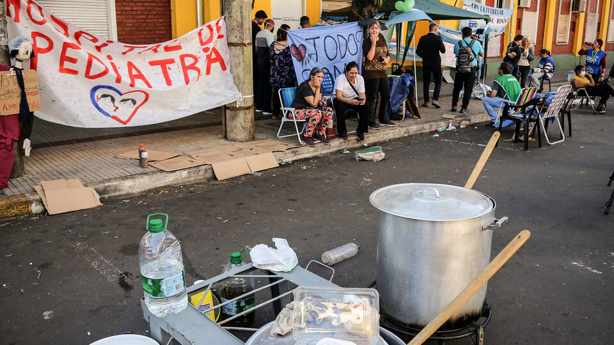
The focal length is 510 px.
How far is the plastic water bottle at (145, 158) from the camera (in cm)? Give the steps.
Edges: (144, 148), (144, 167)
True size ≈ 26.4 cm
Size in the image = 167 − 148 = 19 px
Distance = focal length × true size / size in the image = 510 × 26.4 / 19 = 708.6 cm
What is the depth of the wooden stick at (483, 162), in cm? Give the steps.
Edges: (498, 131), (467, 189)
True size ≈ 44.5 cm
Size in the image = √((498 − 467)² + (189 − 131)²) = 66 px
Distance = focal length × true size / size in the image = 510 × 44.5 / 66 = 343.9 cm
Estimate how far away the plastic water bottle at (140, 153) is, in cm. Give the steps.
Edges: (143, 143), (139, 165)
True size ≈ 30.3 cm
Size in the image = √((143 − 139)² + (165 − 143)²) = 22 px
Distance = focal length × true size / size in the image = 510 × 30.3 / 22 = 702.4 cm
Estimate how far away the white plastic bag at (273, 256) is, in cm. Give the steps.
Edges: (249, 254), (296, 254)
True size ≈ 30.0 cm
Size in the image = 296 − 249 = 47 px
Distance = focal length × true size / size in the image = 510 × 30.0 / 47 = 325.5 cm
